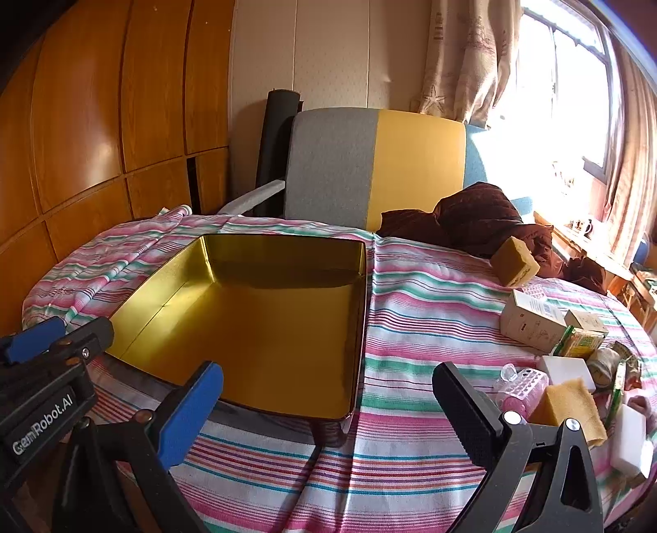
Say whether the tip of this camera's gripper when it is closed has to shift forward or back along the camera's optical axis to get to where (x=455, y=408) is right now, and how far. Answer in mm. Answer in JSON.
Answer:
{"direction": "back", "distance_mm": 47}

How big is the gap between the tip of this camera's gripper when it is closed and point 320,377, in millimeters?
113

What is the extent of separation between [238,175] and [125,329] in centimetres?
138.4

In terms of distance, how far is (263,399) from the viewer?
0.208 m

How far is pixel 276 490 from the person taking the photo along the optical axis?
0.138m

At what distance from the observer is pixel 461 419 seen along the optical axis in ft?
0.251

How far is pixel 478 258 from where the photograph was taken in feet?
1.517

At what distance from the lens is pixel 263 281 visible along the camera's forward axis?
1.186 feet

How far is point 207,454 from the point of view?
0.508ft

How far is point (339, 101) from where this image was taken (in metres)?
1.022

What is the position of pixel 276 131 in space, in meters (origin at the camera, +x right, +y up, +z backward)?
(-0.243, 0.750, -1.021)

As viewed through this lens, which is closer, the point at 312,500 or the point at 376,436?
the point at 312,500

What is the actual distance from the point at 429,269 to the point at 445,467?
31.4 centimetres

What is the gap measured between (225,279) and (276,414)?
0.904ft

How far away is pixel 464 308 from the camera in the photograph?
0.323m

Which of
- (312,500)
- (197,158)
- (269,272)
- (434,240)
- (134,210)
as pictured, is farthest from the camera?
(197,158)

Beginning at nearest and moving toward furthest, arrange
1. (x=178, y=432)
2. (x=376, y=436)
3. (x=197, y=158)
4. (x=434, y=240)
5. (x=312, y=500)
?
(x=178, y=432), (x=312, y=500), (x=376, y=436), (x=434, y=240), (x=197, y=158)

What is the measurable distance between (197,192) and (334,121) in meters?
0.756

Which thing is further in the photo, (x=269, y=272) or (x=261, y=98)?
(x=261, y=98)

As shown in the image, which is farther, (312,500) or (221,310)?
(221,310)

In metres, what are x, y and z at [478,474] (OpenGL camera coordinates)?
(0.126, -0.156, -0.138)

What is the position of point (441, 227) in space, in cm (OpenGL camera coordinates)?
(25.9, 13.9, -52.3)

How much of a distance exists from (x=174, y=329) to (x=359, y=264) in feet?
0.900

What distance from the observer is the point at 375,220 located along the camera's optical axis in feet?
3.278

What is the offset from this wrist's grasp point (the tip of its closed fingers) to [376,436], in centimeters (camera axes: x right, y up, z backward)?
(3.9, -8.3, -4.7)

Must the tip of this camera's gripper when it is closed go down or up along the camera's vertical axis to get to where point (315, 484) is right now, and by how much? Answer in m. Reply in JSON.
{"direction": "down", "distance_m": 0.106}

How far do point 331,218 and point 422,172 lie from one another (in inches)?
16.98
